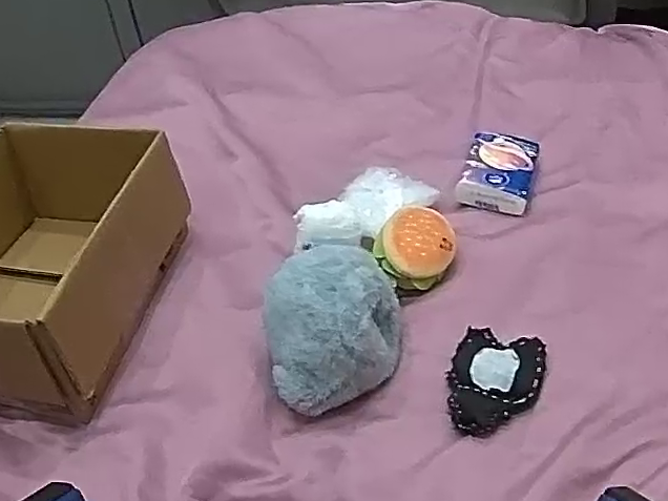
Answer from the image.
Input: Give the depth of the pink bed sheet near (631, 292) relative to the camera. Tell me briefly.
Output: Maybe 18.3 inches.
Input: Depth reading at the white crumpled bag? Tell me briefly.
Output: 21.2 inches or so.
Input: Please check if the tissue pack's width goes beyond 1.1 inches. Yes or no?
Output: Yes.
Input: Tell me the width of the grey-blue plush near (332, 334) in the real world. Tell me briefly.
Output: Looks like 3.1 inches.
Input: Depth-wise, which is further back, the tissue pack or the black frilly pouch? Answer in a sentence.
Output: The tissue pack is more distant.
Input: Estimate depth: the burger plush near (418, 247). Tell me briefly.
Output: About 19.2 inches from the camera.
